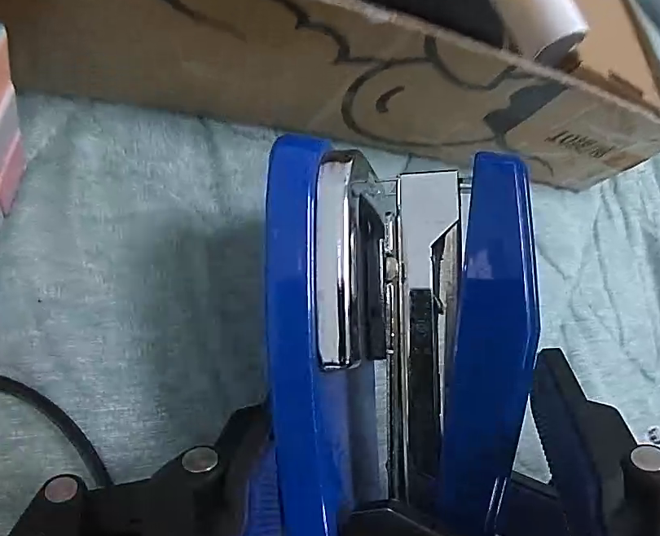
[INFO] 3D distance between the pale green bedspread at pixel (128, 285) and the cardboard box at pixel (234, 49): 2.9 in.
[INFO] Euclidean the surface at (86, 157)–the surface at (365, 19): 3.7 in.
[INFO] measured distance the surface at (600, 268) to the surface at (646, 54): 5.1 in.
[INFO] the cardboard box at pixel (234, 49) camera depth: 5.3 in.
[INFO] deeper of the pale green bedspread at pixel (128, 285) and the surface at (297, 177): The pale green bedspread at pixel (128, 285).
